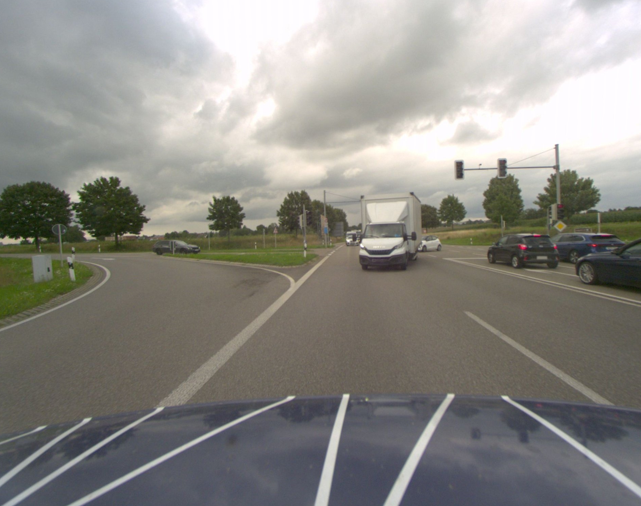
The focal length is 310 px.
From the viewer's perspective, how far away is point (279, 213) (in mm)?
65331

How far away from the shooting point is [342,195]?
129 ft

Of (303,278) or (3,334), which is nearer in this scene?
(3,334)

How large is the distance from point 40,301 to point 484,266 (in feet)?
55.0

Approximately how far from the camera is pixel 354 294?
28.9ft

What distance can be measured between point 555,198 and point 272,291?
54355 millimetres

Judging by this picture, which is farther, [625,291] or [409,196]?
[409,196]

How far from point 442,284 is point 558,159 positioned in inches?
687

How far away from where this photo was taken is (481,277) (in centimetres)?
1108

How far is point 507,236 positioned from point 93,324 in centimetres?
4688

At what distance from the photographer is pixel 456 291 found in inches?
344

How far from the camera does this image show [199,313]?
752 cm

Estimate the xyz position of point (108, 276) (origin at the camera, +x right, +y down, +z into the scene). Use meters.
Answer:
(-9.79, 1.07, 15.51)

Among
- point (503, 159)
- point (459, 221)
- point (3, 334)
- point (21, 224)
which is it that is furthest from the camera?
point (459, 221)

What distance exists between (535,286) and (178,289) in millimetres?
11473

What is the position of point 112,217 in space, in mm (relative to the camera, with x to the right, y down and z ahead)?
(-28650, -5072, 45678)

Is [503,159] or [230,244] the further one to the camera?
[230,244]

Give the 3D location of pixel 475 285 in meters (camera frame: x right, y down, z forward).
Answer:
(4.92, 1.02, 9.41)

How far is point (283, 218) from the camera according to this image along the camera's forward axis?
64251mm

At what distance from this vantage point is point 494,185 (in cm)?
6745

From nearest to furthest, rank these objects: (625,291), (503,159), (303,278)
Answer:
(625,291), (303,278), (503,159)

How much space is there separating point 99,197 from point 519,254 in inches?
2103

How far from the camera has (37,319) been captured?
7.91 metres
